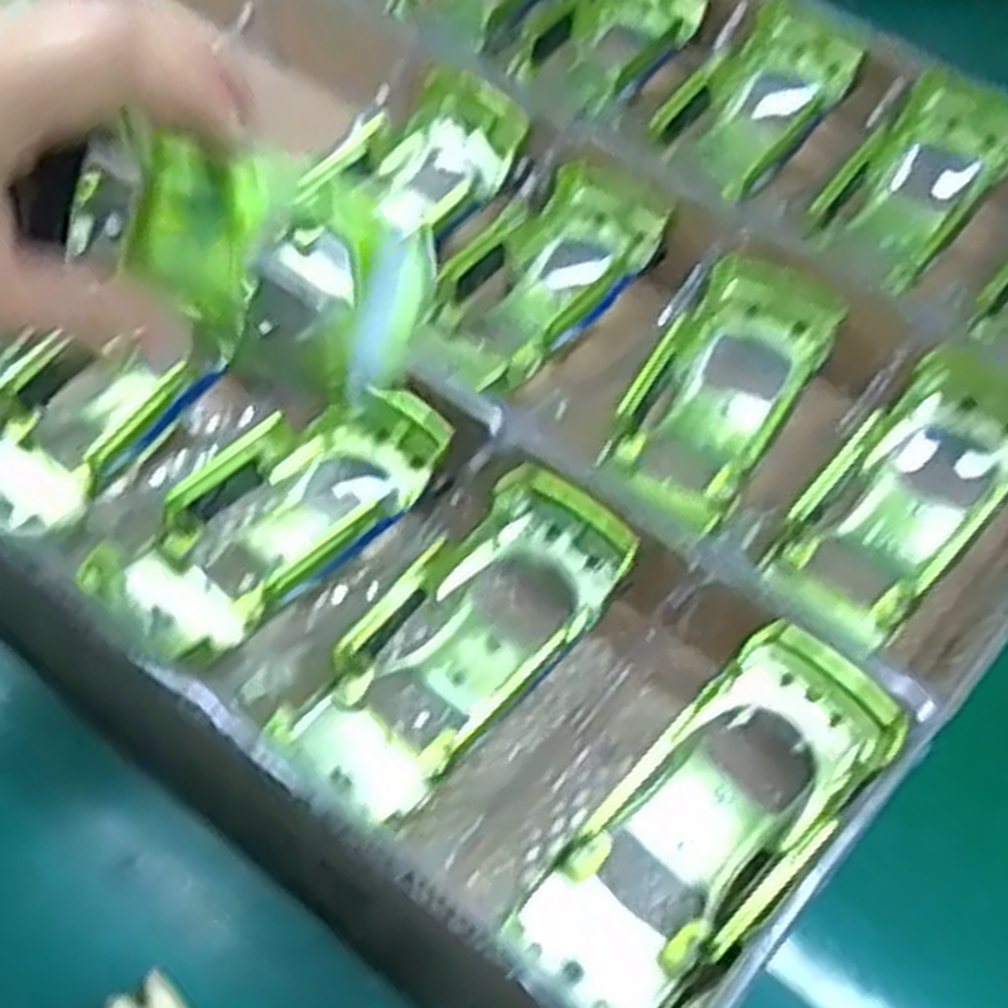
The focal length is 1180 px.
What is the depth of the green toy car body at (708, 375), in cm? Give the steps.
Endpoints: (793, 271), (648, 499)
Real size ≈ 10.3 cm
Size in the image = sqrt((793 - 648)^2 + (499 - 271)^2) = 270 px
Depth = focal length * real size / size in the image = 1180 * 10.3 / 270 = 45.0 cm
